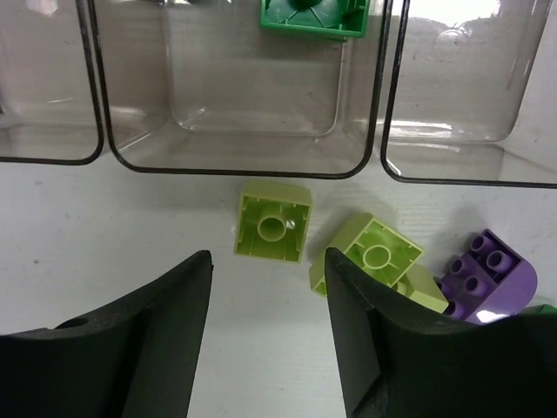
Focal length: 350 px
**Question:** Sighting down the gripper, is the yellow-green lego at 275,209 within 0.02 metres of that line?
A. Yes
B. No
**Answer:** A

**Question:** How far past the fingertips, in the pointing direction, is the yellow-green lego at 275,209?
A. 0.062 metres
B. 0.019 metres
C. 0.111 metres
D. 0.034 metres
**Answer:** B

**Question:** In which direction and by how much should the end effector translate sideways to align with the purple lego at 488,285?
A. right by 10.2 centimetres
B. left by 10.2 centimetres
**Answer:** A

